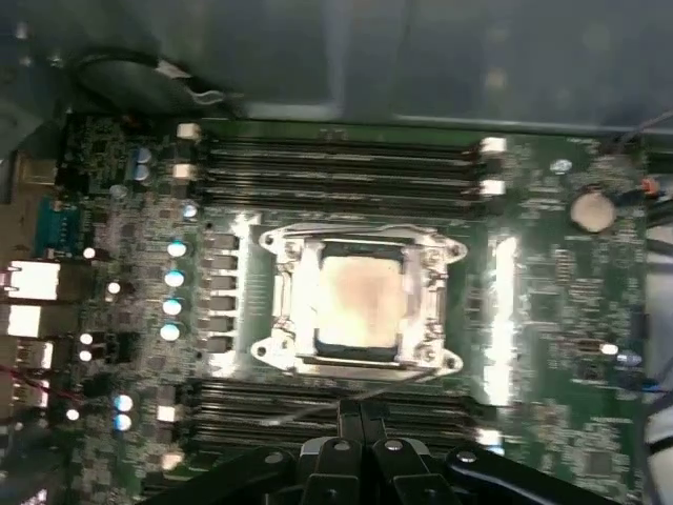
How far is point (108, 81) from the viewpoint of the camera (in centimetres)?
18.7

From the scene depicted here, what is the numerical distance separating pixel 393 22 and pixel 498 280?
0.132m

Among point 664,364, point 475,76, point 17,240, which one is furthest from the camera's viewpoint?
point 664,364

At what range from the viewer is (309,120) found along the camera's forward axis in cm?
22.1

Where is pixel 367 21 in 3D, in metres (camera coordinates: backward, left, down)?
(-0.139, -0.011, -0.080)

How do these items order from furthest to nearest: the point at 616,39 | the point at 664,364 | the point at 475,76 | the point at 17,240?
the point at 664,364 > the point at 17,240 > the point at 475,76 > the point at 616,39

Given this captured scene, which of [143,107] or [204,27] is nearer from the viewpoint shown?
[204,27]

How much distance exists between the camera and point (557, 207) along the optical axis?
213 mm

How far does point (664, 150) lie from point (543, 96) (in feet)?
0.333

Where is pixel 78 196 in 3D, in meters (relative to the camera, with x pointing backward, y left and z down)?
(-0.220, 0.136, -0.033)

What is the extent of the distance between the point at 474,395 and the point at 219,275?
0.467 feet

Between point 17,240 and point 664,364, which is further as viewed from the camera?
point 664,364

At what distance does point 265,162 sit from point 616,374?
208 millimetres

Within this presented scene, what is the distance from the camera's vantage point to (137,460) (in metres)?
0.210

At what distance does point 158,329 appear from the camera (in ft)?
0.704

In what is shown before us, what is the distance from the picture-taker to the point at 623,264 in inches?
8.27

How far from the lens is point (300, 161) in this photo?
0.710ft

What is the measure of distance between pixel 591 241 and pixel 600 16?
0.385ft

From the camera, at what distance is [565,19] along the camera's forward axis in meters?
0.130

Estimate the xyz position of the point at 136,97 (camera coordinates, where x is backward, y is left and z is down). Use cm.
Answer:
(-20.3, 9.8, -7.9)

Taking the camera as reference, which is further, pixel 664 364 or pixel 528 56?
pixel 664 364

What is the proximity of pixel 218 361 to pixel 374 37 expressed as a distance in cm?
16.4

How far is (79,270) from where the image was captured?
0.670 feet
